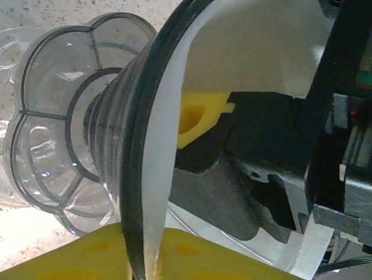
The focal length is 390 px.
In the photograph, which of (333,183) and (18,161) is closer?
(333,183)

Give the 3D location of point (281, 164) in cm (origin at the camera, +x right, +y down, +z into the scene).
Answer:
(2.1, 0.5, 9.1)

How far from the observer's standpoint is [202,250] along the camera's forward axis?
0.261ft

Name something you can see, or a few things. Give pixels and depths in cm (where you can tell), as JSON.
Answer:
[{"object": "white paper filter", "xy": [248, 37], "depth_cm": 11.9}, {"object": "clear ribbed plastic dripper", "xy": [71, 148]}]

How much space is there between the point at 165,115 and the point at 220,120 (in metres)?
0.028

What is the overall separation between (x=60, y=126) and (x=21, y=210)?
0.392ft

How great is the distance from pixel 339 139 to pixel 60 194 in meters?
0.103

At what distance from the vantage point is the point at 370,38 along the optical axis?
0.099 metres

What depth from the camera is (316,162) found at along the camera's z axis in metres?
0.096

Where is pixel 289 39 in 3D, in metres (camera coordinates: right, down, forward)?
(0.032, -0.032, 0.123)

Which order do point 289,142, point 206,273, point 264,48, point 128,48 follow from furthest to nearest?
point 128,48, point 264,48, point 289,142, point 206,273

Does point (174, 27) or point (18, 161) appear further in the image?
point (18, 161)

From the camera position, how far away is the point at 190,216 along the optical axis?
0.455 feet

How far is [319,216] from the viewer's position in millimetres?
112

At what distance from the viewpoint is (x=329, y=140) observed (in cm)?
10.2

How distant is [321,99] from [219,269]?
0.156ft

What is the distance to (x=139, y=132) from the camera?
0.077m

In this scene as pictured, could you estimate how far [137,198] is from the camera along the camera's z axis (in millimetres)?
81
